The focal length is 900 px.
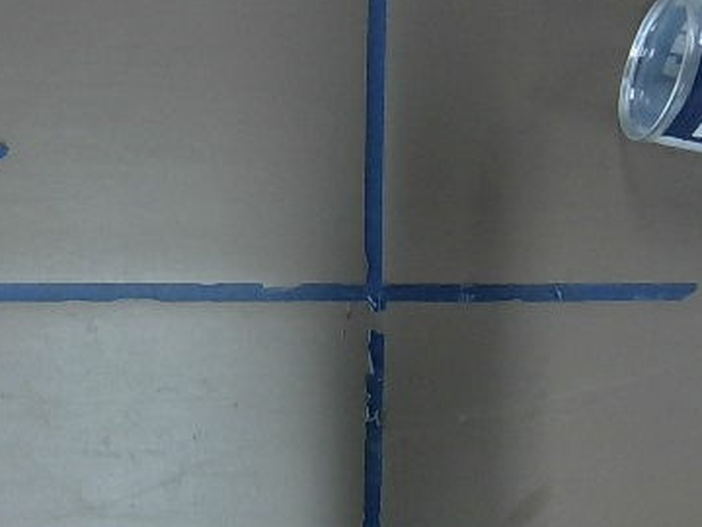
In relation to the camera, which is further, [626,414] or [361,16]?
[626,414]

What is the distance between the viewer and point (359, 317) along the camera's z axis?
1.669ft

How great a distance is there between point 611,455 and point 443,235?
164 mm

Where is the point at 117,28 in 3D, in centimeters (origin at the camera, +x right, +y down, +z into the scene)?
(-12.4, -12.5, 48.2)

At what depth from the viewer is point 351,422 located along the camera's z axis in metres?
0.51

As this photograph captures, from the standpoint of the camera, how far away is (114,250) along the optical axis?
0.49 meters

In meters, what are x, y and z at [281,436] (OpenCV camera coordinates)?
(-0.040, 0.099, 0.512)

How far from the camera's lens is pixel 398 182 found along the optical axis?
50.3 cm

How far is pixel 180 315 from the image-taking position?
0.50 metres

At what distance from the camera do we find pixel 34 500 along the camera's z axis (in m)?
0.50

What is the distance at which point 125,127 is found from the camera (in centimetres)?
48.7

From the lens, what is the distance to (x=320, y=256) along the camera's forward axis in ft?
1.65

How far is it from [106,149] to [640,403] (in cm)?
33.5

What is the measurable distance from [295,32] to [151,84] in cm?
8.2

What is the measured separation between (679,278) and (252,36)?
275 millimetres

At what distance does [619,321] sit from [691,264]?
0.05m

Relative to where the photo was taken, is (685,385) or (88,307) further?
(685,385)

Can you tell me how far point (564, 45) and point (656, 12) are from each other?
0.161 feet

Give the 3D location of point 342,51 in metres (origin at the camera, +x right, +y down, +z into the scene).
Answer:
(-0.005, -0.114, 0.493)

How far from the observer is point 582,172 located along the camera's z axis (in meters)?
0.51
